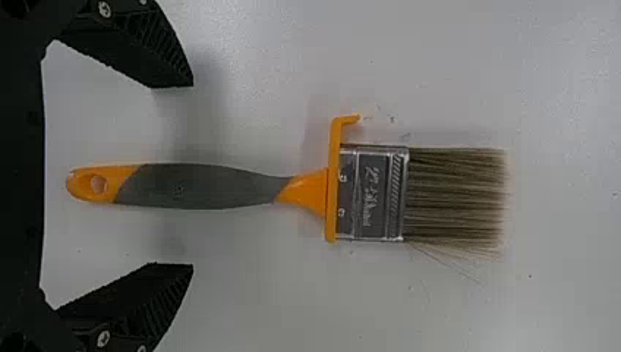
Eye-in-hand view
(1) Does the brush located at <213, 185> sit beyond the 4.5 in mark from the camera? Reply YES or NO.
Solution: YES
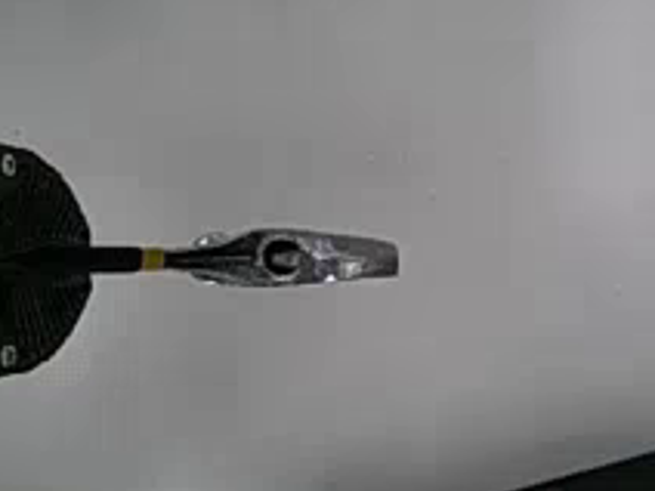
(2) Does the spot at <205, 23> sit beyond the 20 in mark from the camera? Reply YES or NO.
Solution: NO
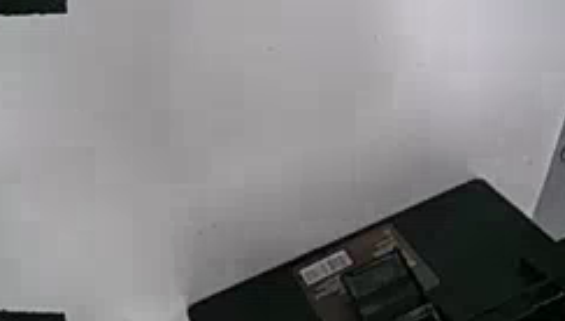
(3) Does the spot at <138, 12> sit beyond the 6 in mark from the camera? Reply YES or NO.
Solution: YES
